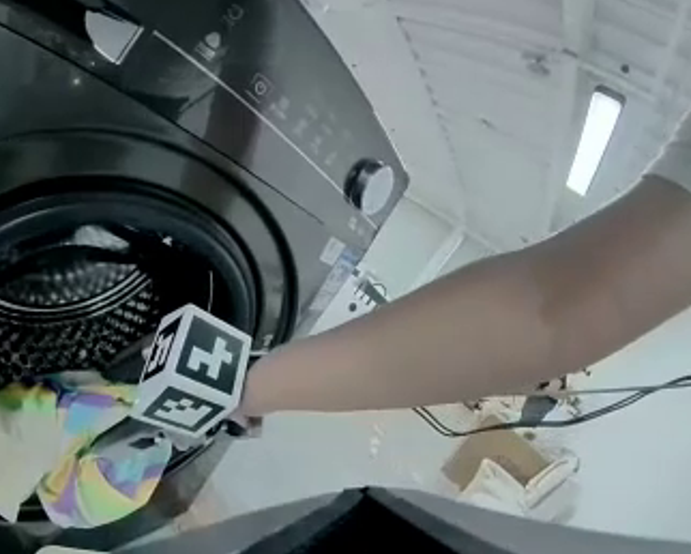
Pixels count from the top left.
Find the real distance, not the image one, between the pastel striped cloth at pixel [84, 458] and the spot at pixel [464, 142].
Roughly 4.32m.

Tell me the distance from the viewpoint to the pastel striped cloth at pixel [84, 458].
Roughly 0.29m.

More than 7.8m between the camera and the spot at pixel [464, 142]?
Nope.

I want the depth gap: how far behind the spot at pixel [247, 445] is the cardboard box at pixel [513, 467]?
Roughly 0.57m.

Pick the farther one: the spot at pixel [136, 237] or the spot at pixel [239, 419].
The spot at pixel [136, 237].

